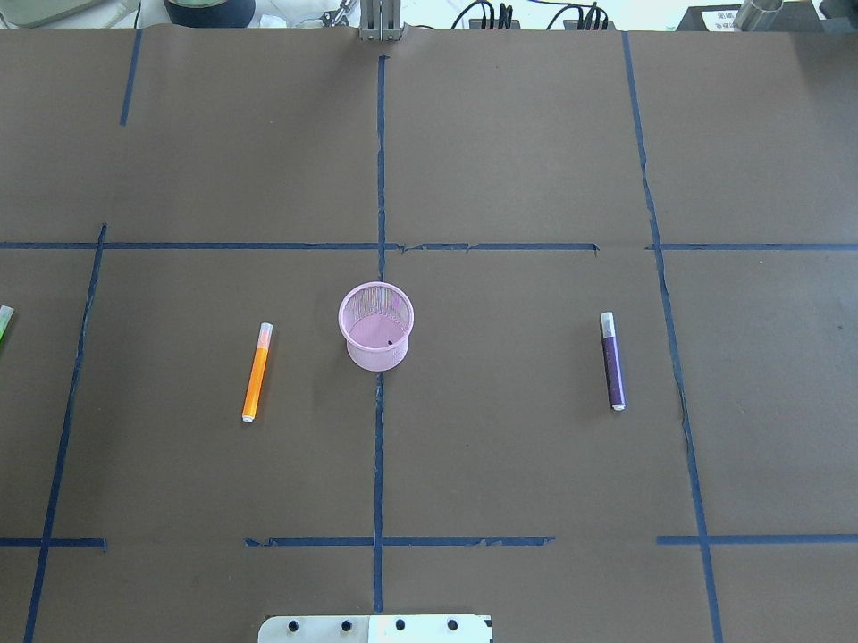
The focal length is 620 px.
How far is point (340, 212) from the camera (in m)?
0.919
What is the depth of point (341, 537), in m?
0.759
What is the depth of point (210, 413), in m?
0.813
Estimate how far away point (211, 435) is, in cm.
79.8
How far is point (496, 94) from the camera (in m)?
0.994
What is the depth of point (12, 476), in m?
0.779
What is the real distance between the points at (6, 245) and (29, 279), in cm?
7.1
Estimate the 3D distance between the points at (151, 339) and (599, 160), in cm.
70.4
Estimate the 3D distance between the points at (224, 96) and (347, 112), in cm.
19.5
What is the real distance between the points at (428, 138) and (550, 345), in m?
0.373
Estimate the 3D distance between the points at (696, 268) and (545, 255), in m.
0.215
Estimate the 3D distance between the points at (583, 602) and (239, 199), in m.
0.708
